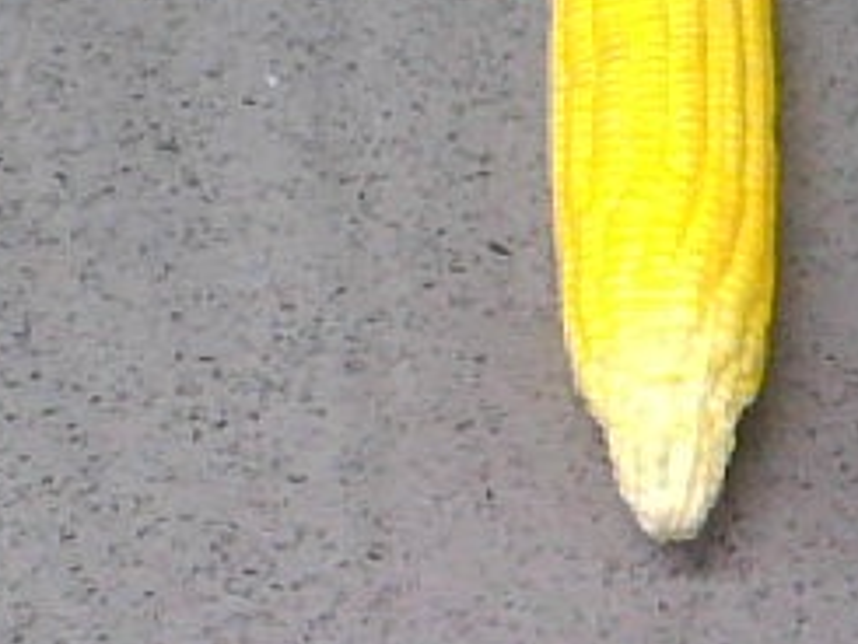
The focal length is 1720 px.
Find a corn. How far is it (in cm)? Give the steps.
Pixel: (663, 159)
Opposite edges: (551, 203), (779, 203)
Size in the image = 779 − 551 = 228 px
True size ≈ 4.7 cm
Depth = focal length × true size / size in the image = 1720 × 4.7 / 228 = 35.5 cm
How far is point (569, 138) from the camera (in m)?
0.362
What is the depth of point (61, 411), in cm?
36.5
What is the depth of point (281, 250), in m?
0.394
